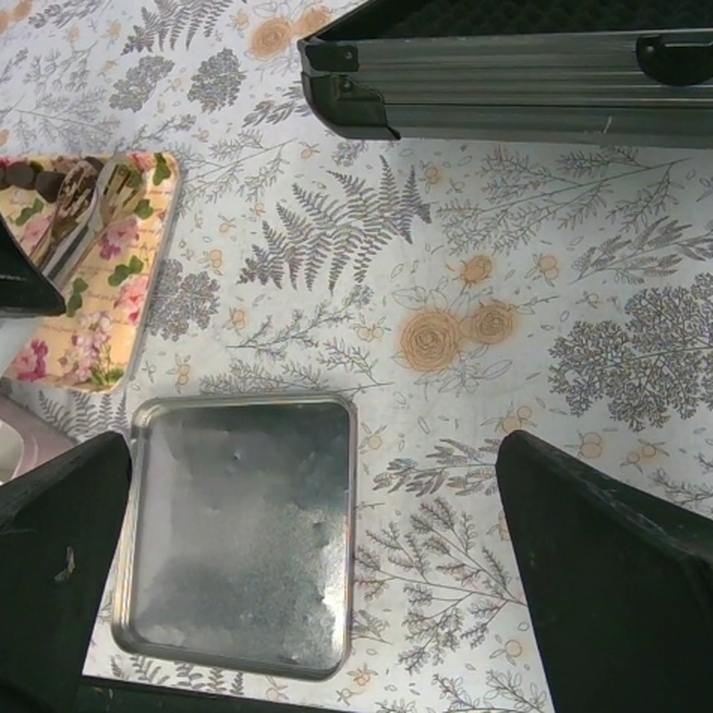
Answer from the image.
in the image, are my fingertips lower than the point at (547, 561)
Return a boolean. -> False
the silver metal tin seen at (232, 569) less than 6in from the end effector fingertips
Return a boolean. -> False
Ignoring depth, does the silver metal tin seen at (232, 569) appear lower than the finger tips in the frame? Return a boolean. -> True
